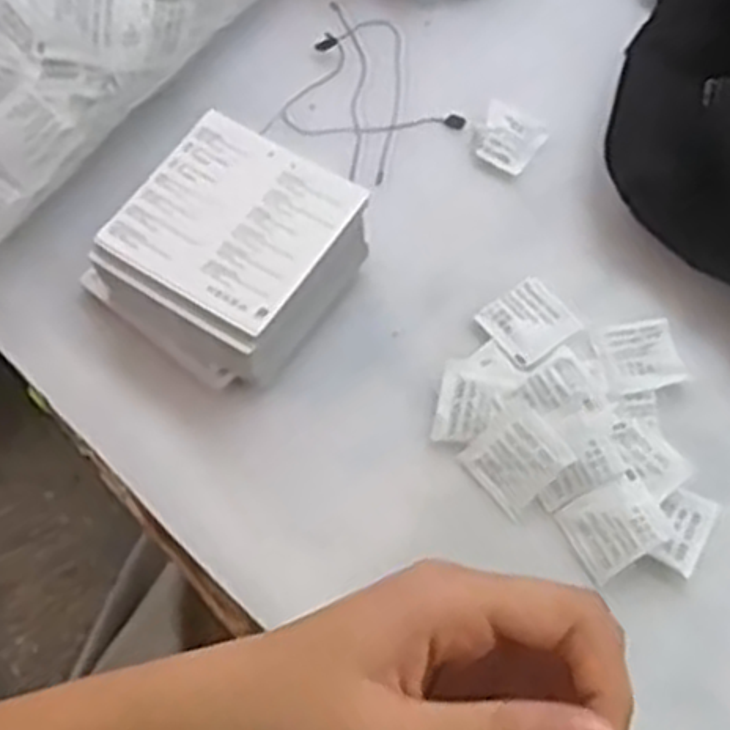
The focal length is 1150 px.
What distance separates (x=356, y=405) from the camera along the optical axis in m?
0.561

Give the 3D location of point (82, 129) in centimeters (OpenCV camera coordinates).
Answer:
(-14.5, -12.1, 60.0)

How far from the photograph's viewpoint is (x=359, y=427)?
55.7cm

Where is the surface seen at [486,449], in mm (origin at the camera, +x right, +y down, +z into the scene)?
(57, 39, 535)

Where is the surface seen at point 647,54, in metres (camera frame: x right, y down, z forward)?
(0.152, -0.167, 0.607)

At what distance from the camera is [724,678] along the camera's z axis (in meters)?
0.481

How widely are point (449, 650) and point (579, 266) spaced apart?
0.312 metres

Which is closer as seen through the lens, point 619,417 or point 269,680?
point 269,680

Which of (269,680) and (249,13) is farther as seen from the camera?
(249,13)

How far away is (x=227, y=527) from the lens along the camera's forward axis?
55.9 cm

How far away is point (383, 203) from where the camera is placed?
0.613 metres

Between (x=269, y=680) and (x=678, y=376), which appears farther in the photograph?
(x=678, y=376)

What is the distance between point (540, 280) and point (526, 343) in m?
0.039

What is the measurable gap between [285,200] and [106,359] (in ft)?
0.415

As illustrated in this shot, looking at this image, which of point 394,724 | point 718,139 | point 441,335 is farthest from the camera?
point 441,335

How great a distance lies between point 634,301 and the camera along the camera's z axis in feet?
1.872

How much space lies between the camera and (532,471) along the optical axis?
52.5 centimetres

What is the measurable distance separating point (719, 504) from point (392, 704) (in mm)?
260

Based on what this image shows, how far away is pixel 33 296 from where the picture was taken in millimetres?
609

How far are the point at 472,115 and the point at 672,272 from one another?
144mm

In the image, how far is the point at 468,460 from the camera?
537mm

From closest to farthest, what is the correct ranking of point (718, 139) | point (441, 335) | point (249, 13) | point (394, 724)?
point (394, 724), point (718, 139), point (441, 335), point (249, 13)

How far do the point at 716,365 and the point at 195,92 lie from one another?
322mm
